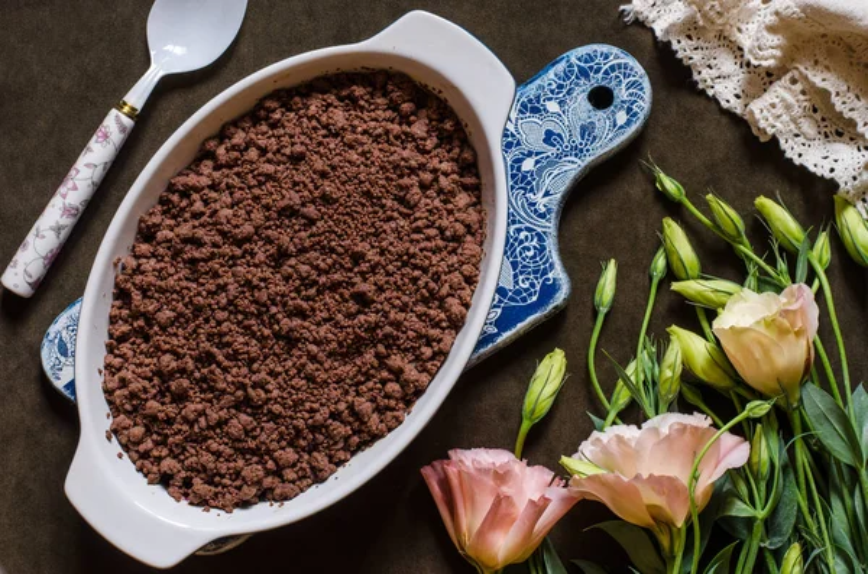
would the white oval baking dish be more than 10 in across
No

How far away does the pink lisianthus flower at (x=654, y=469) sit from the point where this was shot? Round it.
Approx. 22 in

How long is the pink lisianthus flower at (x=654, y=469)? Round it.
Approx. 3 in

